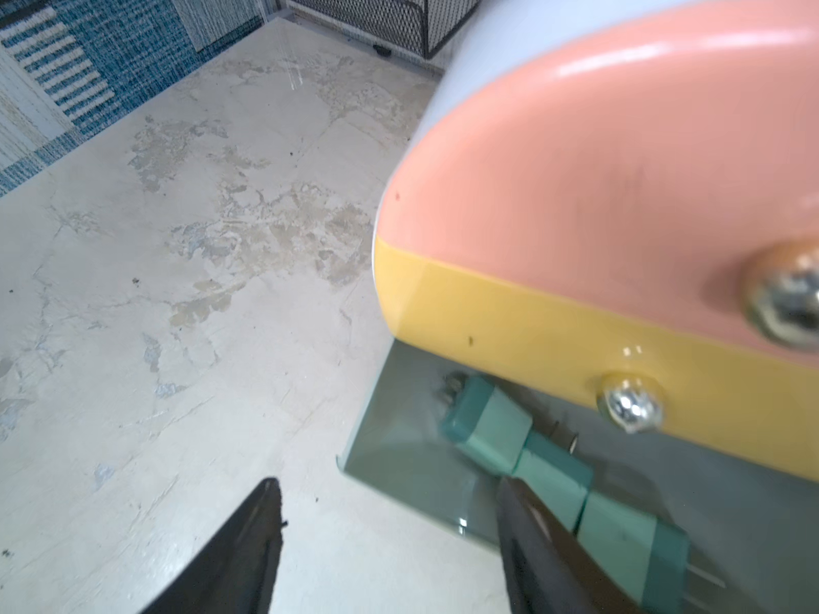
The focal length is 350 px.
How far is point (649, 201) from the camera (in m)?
0.076
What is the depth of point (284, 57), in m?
0.524
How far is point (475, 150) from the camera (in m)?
0.086
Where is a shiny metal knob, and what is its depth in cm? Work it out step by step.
Position in the image: (630, 395)
Opposite edges: (627, 432), (633, 375)
Apparent size = sqrt((633 - 627)^2 + (432 - 375)^2) = 57 px
True size ≈ 2.1 cm
Distance = focal length * true size / apparent size = 350 * 2.1 / 57 = 12.9 cm
